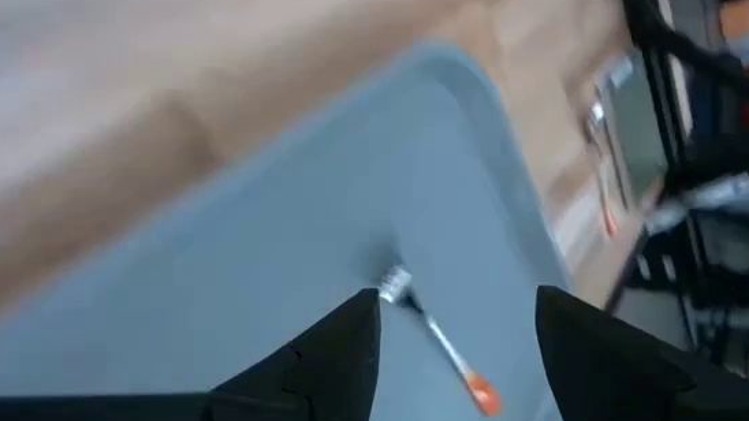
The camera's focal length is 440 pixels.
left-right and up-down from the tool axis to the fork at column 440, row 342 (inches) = 0.3 to the right and 5.3 down
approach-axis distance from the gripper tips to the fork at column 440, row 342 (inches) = 7.3
